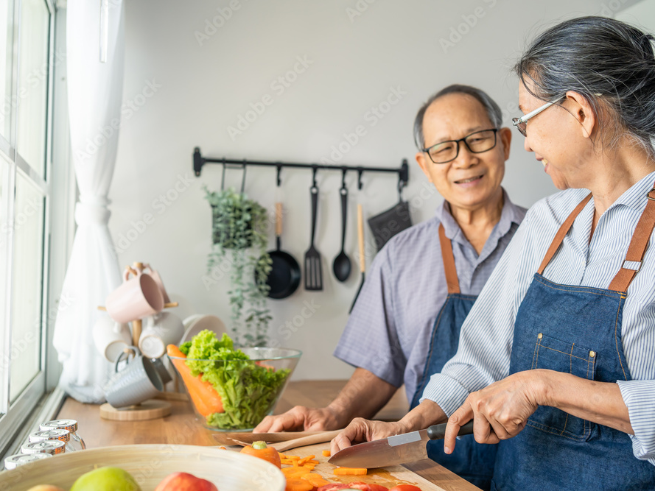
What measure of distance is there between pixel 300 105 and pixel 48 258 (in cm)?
103

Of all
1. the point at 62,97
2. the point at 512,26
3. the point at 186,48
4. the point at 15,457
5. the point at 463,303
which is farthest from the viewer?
the point at 512,26

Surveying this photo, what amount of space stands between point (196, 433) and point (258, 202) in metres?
1.05

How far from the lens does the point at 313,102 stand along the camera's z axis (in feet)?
6.98

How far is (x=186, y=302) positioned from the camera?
186 cm

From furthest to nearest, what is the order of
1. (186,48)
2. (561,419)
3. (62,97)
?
(186,48) → (62,97) → (561,419)

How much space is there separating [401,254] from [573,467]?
67cm

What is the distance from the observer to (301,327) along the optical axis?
2.07m

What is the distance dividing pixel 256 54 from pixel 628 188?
1.52 metres

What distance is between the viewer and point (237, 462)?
50 centimetres

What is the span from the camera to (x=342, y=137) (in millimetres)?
2155

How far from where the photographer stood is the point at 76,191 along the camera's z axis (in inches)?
67.6

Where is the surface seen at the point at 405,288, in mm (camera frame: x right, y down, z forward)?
(189, 104, 1372)

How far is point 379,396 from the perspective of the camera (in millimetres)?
1307

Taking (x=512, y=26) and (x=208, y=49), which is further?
(x=512, y=26)

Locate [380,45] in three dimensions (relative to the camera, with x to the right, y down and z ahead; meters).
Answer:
(0.21, -0.78, 2.21)

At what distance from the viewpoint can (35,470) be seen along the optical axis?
466mm

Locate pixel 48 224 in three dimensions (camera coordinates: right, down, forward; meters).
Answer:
(-0.82, -0.06, 1.62)

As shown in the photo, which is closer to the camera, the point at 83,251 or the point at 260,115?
the point at 83,251

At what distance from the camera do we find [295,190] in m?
2.08

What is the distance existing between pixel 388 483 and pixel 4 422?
73cm

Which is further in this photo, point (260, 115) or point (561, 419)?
point (260, 115)

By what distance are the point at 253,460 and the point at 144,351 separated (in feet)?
3.11
